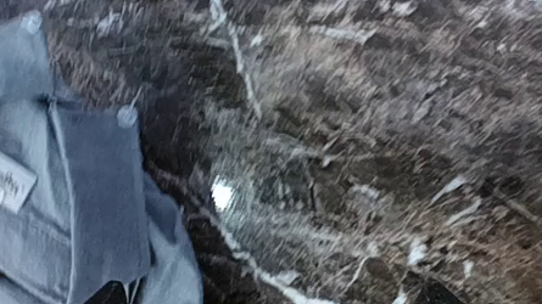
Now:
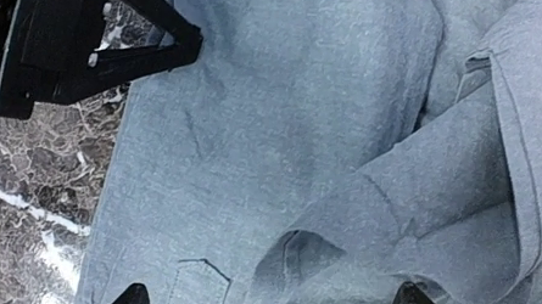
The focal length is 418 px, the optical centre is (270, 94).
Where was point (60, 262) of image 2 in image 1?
out of view
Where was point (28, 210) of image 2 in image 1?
hidden
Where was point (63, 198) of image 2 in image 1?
hidden
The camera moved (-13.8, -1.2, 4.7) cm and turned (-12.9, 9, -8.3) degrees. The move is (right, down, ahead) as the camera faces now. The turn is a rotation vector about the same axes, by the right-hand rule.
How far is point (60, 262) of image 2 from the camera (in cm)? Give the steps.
Match in image 1: out of view, so can't triangulate
Depth by eye ≈ 20.8 cm
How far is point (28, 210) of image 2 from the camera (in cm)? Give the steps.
Match in image 1: hidden, so can't triangulate
Depth by eye ≈ 21.8 cm
